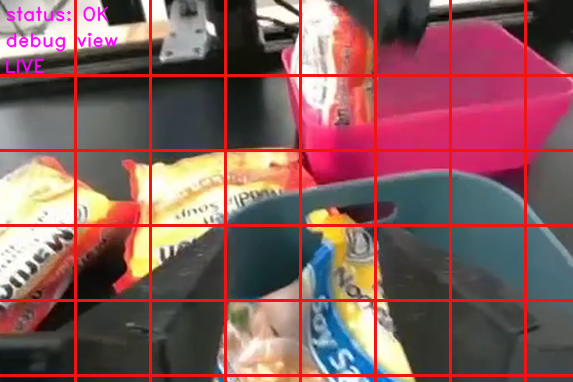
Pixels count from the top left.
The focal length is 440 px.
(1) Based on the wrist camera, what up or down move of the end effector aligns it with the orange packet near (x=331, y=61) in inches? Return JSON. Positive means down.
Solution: {"down_in": -0.9}
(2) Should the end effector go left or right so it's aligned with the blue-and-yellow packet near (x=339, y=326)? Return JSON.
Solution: {"estimate": "right"}
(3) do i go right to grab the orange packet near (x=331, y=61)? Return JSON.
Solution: {"estimate": true}
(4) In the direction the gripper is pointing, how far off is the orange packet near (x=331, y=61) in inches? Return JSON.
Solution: {"estimate_in": 7.3}
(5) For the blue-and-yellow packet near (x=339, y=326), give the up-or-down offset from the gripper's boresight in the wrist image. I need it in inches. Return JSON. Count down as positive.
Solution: {"down_in": 2.6}
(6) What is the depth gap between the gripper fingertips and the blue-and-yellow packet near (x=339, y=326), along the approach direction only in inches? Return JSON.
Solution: {"estimate_in": 1.9}
